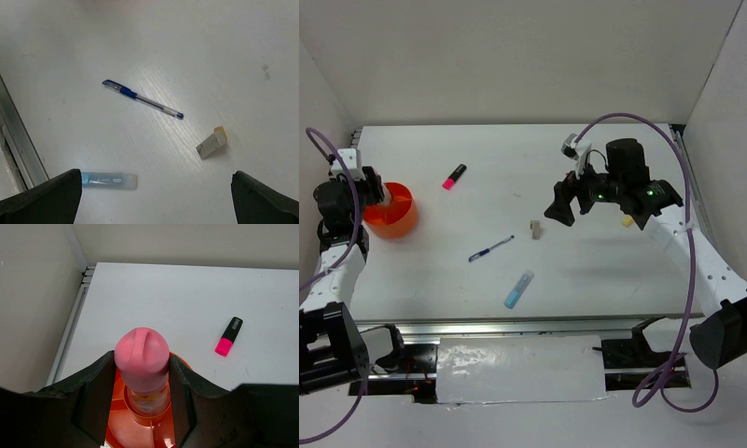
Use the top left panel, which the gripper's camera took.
Query: How far back from the lens is the thin blue pen at <142, 100>?
1. 69.7 centimeters
2. 42.6 centimeters
Result: 2
Query: Tell me which way, left or right, the TCP should go for the thin blue pen at <142, 100>.
1. left
2. right
Result: 1
Query: Which do the jaws come closer to, the beige block at <213, 143> or the light blue highlighter at <108, 179>?
1. the beige block
2. the light blue highlighter
Result: 1
